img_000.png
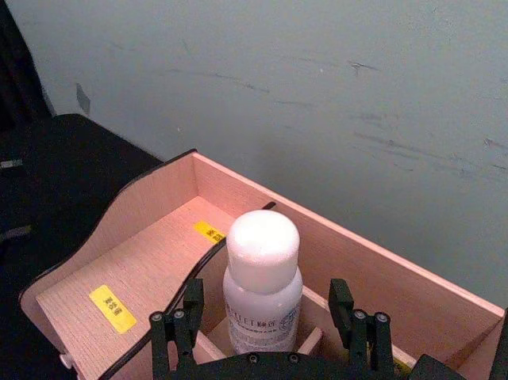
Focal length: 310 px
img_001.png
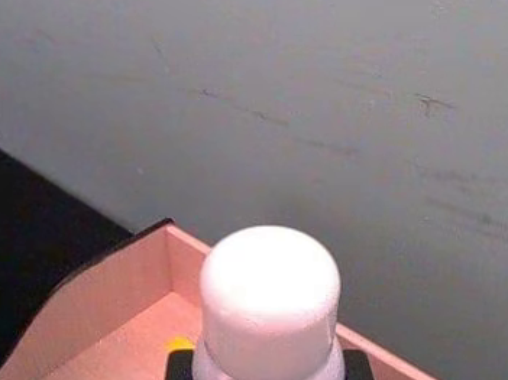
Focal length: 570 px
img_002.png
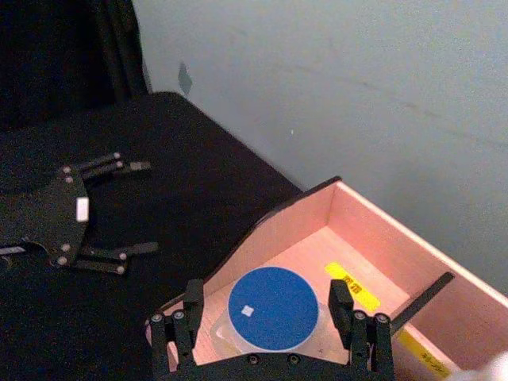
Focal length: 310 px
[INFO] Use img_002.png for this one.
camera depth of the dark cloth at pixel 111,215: 0.430 m
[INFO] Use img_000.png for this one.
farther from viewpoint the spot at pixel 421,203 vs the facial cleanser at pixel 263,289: the spot at pixel 421,203
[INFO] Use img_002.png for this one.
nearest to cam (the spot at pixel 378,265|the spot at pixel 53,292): the spot at pixel 378,265
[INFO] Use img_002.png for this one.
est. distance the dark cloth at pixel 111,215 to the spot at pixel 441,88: 0.408 m
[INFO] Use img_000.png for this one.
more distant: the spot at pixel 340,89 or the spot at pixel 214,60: the spot at pixel 214,60
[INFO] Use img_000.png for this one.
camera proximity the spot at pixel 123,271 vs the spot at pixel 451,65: the spot at pixel 451,65
